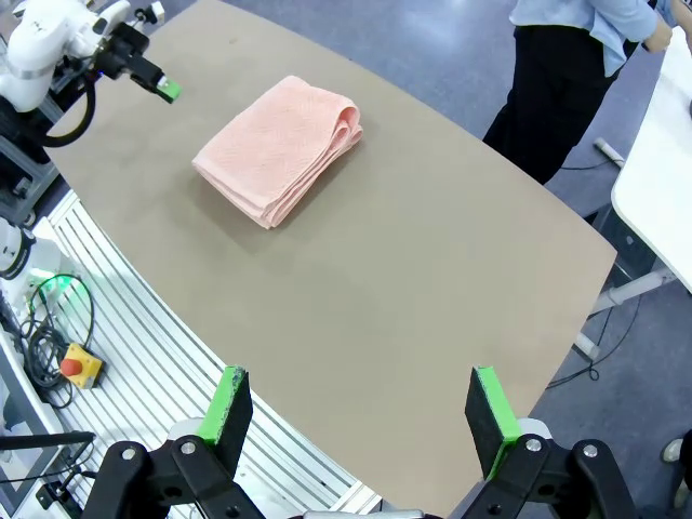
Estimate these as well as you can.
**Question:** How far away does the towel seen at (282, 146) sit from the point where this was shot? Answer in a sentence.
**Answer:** Its depth is about 631 millimeters.

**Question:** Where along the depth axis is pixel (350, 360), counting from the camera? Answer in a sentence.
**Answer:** That's 581 millimeters.

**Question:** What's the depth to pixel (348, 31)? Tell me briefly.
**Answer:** 1924 millimeters or so.

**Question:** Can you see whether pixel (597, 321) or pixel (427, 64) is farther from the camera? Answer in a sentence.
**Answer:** I'd go with pixel (427, 64).

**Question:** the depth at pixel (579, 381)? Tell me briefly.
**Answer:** 1332 millimeters.

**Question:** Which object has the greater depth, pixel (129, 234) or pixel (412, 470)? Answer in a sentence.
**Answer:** That would be pixel (129, 234).

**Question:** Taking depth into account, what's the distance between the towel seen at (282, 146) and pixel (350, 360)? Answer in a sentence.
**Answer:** It comes to 364 millimeters.

